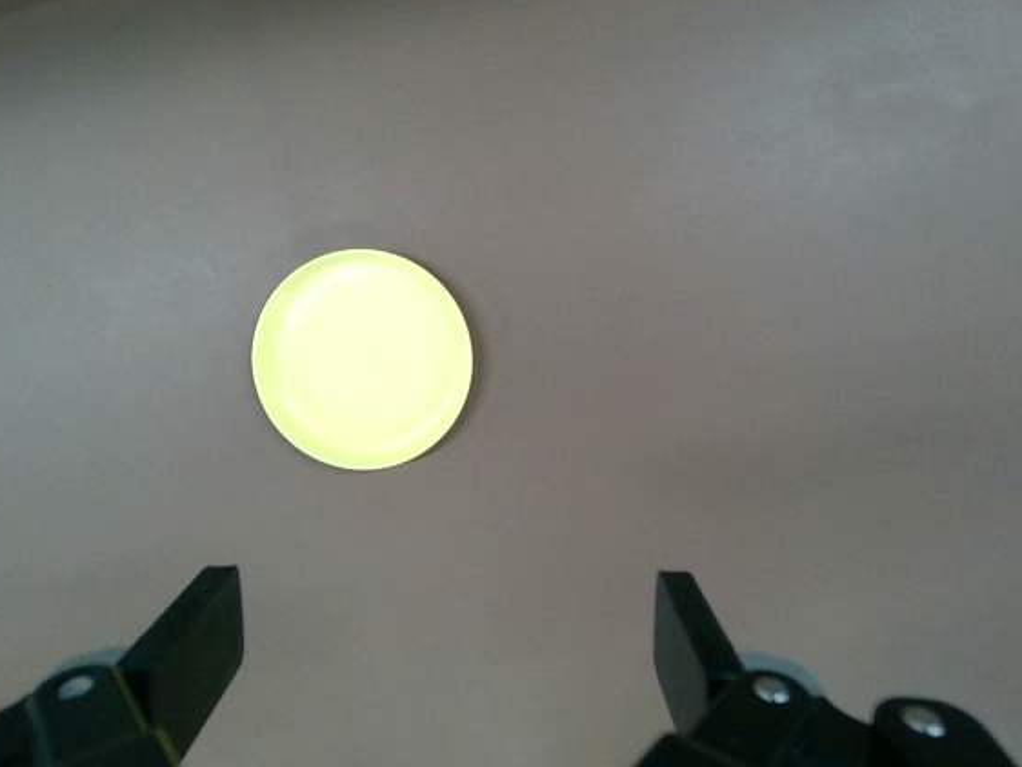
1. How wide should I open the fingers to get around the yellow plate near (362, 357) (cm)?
Close to 18.3 cm.
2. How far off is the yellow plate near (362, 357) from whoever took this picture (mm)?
About 594 mm from the camera.
